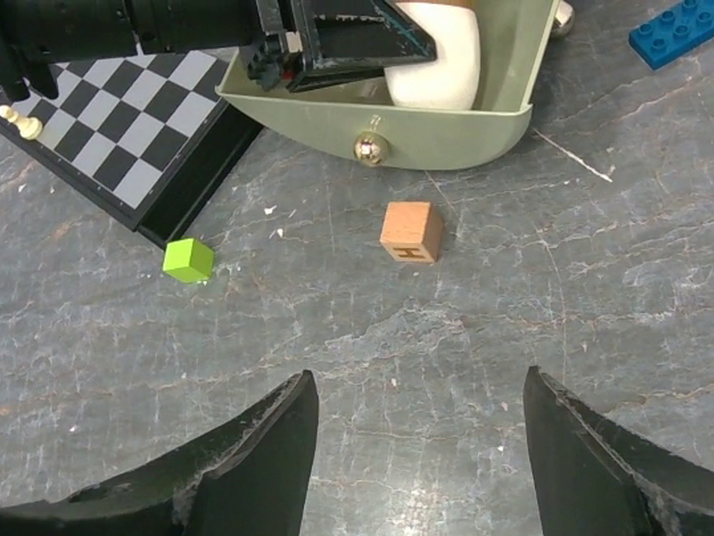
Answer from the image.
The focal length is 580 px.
The real-world width of the tan cube is close to four centimetres.
Straight-line distance, the chessboard at (145, 139) to the tan cube at (414, 224): twenty-six centimetres.
The chessboard is at a depth of forty-seven centimetres.
